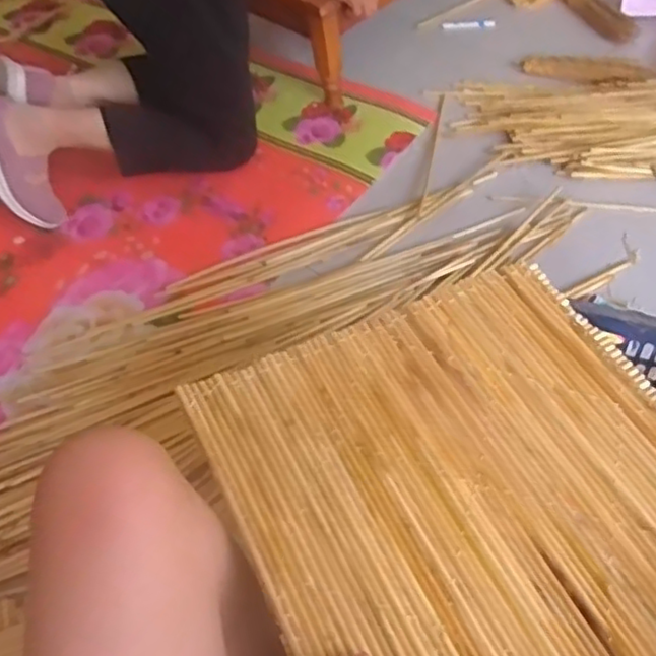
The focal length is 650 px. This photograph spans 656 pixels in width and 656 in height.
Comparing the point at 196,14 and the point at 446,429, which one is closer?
the point at 446,429

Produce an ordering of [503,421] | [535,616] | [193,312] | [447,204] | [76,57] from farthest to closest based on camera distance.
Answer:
1. [76,57]
2. [447,204]
3. [193,312]
4. [503,421]
5. [535,616]

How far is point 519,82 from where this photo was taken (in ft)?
5.003

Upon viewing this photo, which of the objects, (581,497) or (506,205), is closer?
(581,497)

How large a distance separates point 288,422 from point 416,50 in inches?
55.79

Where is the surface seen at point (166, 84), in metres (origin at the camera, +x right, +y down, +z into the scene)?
(-0.306, -0.466, 1.397)

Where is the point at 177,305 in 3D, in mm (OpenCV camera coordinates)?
(-265, -35, 1231)

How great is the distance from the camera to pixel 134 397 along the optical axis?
1094 millimetres

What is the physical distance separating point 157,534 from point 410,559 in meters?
0.213

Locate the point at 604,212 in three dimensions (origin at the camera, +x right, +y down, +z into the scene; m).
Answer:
(0.549, -0.228, 1.263)

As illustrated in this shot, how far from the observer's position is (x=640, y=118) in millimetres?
1360

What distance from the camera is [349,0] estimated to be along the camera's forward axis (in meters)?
1.426

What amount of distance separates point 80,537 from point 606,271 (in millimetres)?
1030

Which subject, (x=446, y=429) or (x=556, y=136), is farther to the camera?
(x=556, y=136)

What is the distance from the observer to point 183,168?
1477 millimetres

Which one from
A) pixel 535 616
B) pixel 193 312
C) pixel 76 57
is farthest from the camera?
pixel 76 57

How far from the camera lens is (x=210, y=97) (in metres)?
1.395

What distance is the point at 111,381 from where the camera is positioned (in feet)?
3.727

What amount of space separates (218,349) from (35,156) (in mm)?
542

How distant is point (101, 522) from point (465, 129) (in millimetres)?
1241

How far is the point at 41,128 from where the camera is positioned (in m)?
1.336

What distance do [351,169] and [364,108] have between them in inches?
8.21

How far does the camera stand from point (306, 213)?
4.467 ft
